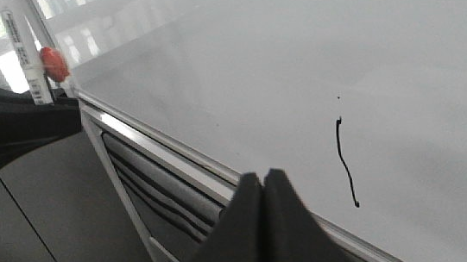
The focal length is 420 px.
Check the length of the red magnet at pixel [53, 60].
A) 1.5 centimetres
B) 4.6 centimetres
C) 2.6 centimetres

C) 2.6 centimetres

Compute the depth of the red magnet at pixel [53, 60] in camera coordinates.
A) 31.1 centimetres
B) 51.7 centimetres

A) 31.1 centimetres

